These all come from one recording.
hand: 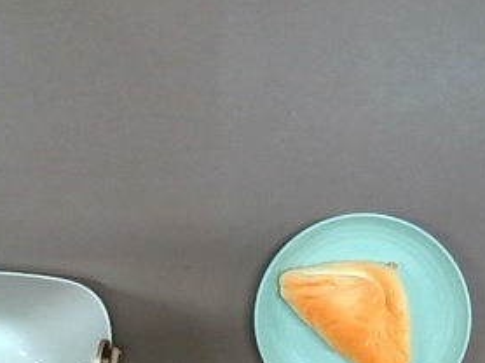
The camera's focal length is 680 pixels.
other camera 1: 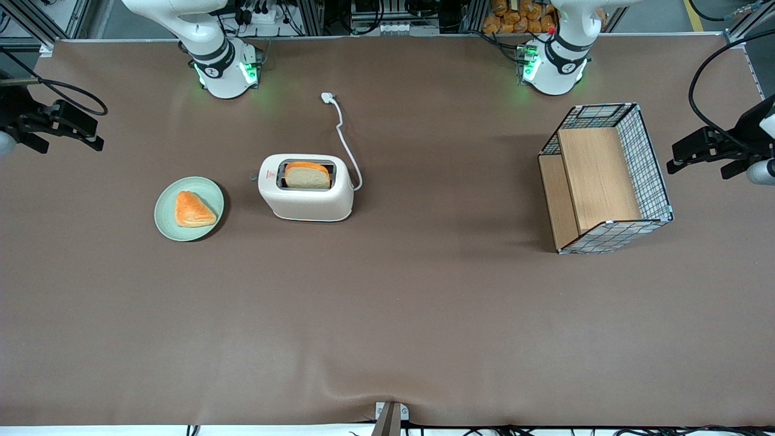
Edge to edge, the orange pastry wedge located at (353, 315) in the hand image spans 10.0 centimeters.
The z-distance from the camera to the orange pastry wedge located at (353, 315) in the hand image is 59.6 centimeters.
